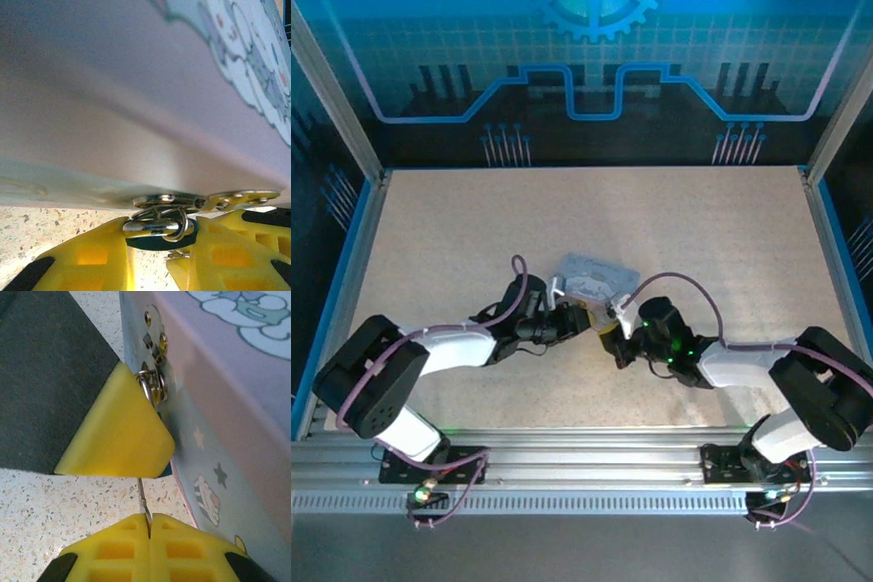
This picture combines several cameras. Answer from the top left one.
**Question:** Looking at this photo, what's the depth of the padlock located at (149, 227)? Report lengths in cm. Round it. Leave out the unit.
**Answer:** 7

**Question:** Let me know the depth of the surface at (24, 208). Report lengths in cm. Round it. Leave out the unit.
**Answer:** 12

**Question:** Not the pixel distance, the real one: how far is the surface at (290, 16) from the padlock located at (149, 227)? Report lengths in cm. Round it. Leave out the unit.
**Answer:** 71

